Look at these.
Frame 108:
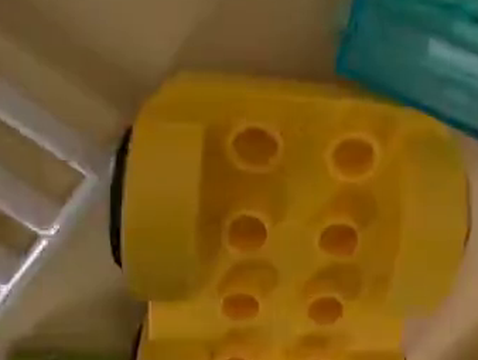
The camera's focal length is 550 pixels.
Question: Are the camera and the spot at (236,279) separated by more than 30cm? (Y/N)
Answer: N

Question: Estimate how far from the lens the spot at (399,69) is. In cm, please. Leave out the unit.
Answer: 9.5

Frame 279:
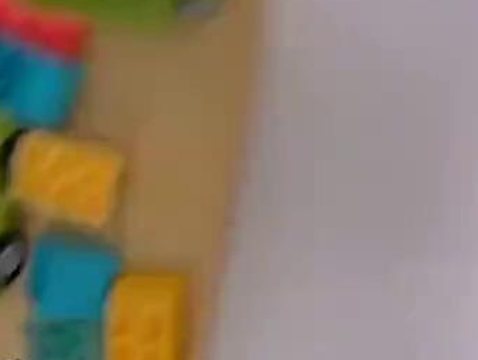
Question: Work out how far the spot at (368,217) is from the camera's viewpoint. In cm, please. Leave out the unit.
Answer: 25.1

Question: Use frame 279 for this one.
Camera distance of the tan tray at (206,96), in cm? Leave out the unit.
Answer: 26.5

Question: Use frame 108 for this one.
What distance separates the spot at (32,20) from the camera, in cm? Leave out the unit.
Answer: 10.8

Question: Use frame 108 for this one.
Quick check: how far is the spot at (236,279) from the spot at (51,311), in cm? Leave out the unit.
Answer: 5.8

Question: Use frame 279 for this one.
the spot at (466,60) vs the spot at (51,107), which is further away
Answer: spot at (51,107)

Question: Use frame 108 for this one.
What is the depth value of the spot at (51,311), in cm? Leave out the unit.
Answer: 13.8

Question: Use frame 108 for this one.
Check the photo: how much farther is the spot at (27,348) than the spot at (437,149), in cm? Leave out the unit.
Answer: 5.2

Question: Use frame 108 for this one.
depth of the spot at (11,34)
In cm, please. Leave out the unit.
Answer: 11.0

